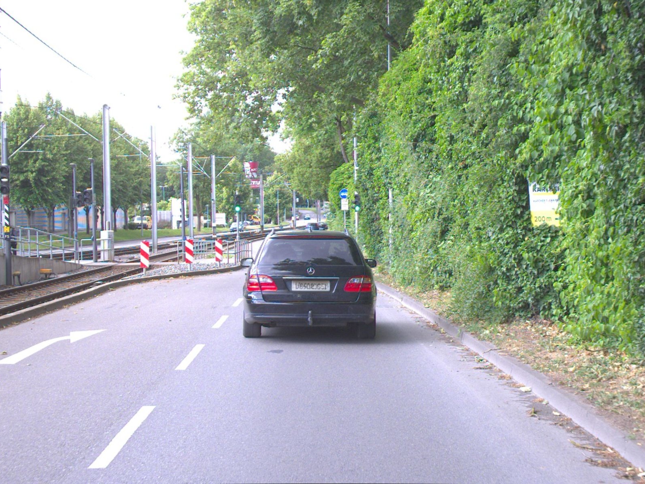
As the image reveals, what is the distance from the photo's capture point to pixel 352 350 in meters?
17.3

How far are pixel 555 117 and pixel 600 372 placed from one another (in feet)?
9.03

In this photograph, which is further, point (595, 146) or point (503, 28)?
point (503, 28)

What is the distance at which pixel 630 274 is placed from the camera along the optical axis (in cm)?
1237

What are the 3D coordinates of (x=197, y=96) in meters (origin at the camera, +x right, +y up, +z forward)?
(-4.61, 5.32, 50.90)

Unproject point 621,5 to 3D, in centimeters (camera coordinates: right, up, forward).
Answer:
(235, 185, 1084)

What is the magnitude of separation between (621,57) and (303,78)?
33.4 m

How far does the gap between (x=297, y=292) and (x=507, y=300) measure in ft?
9.26

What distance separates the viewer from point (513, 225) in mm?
17693

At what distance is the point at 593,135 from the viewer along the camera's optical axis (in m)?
13.8

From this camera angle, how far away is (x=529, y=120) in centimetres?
1594

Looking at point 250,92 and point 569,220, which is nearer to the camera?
point 569,220

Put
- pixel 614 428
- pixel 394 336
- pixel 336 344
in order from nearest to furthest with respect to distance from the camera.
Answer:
pixel 614 428, pixel 336 344, pixel 394 336

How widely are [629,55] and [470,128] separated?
301 inches

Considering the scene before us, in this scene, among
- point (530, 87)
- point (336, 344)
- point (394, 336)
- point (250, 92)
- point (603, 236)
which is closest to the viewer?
point (603, 236)

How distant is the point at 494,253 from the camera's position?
61.1 ft

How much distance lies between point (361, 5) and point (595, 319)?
17.2 meters

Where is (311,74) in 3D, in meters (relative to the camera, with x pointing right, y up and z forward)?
(-0.35, 5.47, 45.40)

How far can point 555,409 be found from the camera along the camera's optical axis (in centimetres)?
1168

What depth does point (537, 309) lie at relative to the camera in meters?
17.5

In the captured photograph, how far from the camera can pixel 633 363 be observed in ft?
43.0

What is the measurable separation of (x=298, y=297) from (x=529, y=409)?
5955 millimetres

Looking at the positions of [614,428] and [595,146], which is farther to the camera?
[595,146]
